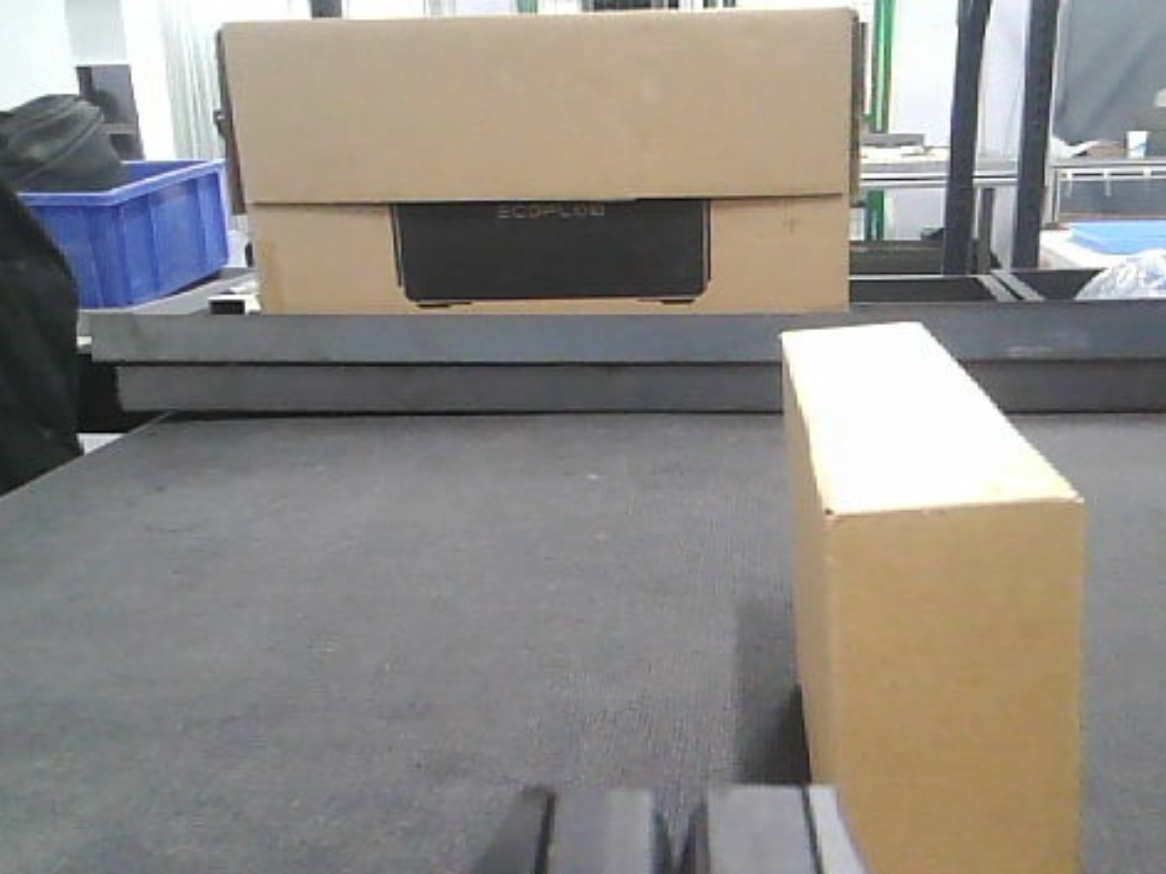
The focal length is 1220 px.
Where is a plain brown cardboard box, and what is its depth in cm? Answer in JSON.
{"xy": [362, 117], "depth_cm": 92.6}
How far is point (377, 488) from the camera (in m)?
0.81
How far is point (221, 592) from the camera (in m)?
0.64
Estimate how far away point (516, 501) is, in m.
0.77
